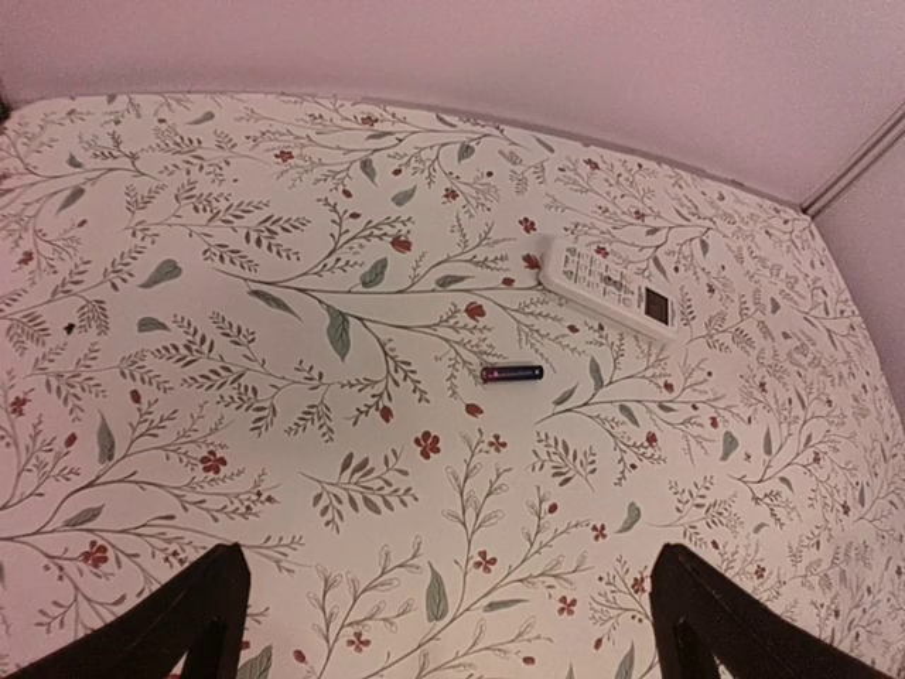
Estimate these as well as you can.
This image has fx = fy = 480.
Relative to my gripper, is the white remote control at (580,272) on the left or the right? Tell me briefly. The answer is right.
Project the fingertip-to-white remote control at (580,272) vector onto the approach axis: how long is it? Tell me briefly. 0.290 m.
